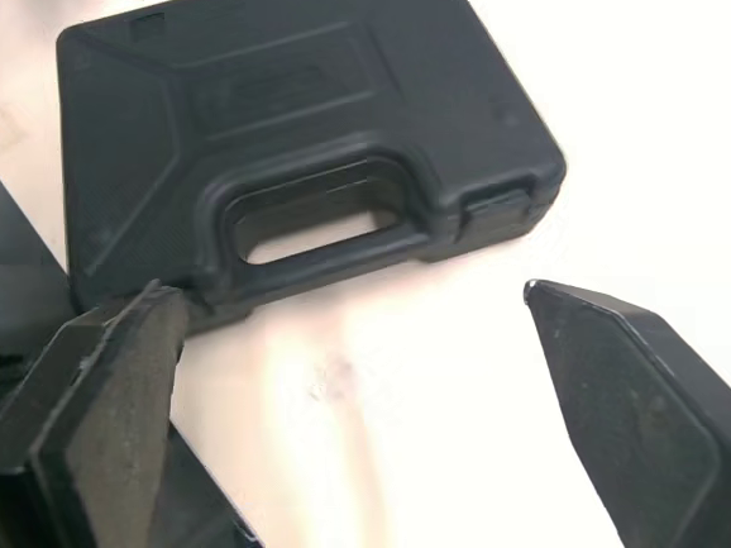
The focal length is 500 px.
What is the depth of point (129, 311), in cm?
7.8
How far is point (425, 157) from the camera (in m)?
0.213
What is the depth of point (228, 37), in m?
0.254
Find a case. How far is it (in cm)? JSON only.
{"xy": [300, 156], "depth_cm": 21.8}
